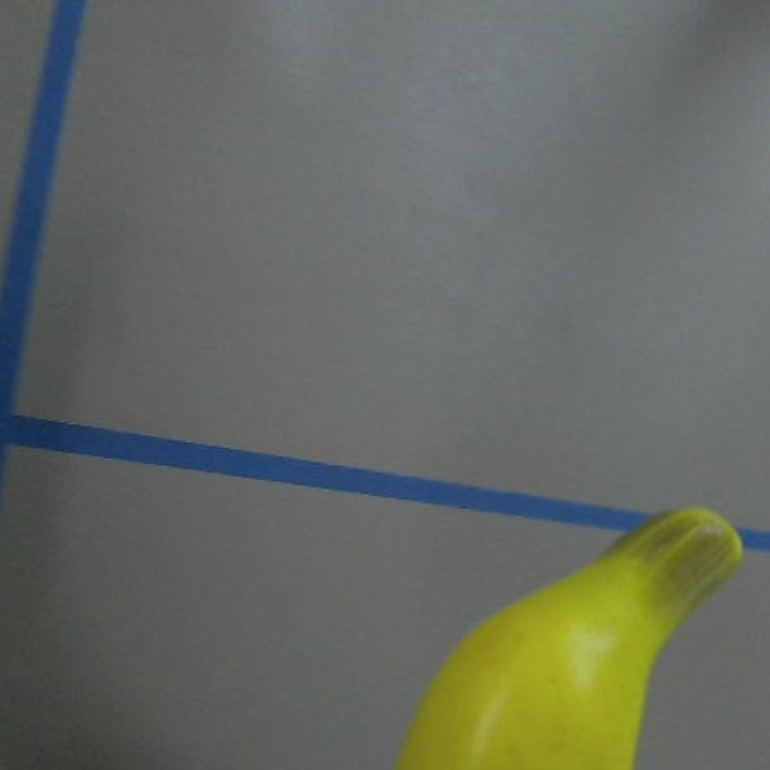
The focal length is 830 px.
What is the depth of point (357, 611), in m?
0.322
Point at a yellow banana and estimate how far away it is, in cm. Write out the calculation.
Location: (514, 761)
Edge pixels: (458, 649), (638, 724)
Span in pixels = sqrt((638 - 458)^2 + (724 - 649)^2) = 195 px
Real span ≈ 3.6 cm
Depth = focal length * real span / span in pixels = 830 * 3.6 / 195 = 15.3 cm
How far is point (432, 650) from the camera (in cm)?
33.4
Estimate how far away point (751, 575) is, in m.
0.421
